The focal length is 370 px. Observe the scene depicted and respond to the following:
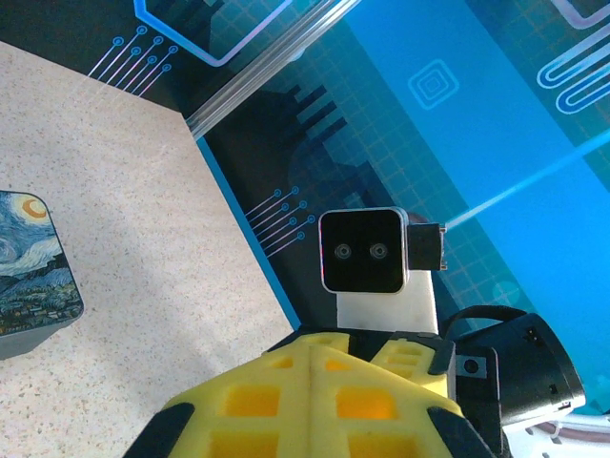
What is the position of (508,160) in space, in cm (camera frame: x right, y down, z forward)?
(36.1, -12.0, 65.4)

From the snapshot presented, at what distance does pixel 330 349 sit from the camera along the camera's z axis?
86 millimetres

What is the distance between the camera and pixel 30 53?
21.77 inches

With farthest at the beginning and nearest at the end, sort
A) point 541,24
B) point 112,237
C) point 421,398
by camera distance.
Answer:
point 541,24, point 112,237, point 421,398

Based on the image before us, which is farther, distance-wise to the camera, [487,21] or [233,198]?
[233,198]

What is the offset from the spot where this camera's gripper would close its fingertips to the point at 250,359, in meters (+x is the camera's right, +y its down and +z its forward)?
(-0.089, 0.174, 0.498)

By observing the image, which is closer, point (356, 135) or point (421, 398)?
point (421, 398)

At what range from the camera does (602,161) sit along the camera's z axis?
1.969 feet

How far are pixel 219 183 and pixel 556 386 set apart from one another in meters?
0.75

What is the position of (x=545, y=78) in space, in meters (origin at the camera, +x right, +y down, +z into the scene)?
(0.414, -0.257, 0.630)

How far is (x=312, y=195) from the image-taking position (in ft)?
2.63

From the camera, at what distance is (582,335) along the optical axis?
0.61m

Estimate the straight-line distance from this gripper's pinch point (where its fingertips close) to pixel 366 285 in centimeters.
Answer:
9.0

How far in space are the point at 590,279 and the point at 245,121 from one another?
74.3 centimetres

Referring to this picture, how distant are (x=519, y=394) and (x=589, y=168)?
0.57 meters

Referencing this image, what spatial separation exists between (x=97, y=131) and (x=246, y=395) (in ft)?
2.07

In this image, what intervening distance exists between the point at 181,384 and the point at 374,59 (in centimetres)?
67.4

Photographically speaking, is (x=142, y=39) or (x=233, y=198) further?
(x=233, y=198)

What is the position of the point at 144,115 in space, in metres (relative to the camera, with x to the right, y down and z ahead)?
(-0.313, -0.220, 0.720)

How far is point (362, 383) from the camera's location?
71mm

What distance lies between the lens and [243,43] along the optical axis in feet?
2.48

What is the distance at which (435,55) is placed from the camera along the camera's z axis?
70.1cm

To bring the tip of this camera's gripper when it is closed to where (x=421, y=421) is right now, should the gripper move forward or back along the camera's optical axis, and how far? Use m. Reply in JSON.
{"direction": "back", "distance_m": 0.035}

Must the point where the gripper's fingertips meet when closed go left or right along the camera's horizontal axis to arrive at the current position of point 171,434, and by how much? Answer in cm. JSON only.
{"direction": "left", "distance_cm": 2.2}

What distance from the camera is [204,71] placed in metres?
0.78

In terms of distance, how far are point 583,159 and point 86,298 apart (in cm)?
76.1

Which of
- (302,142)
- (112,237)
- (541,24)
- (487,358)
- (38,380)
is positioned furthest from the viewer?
(302,142)
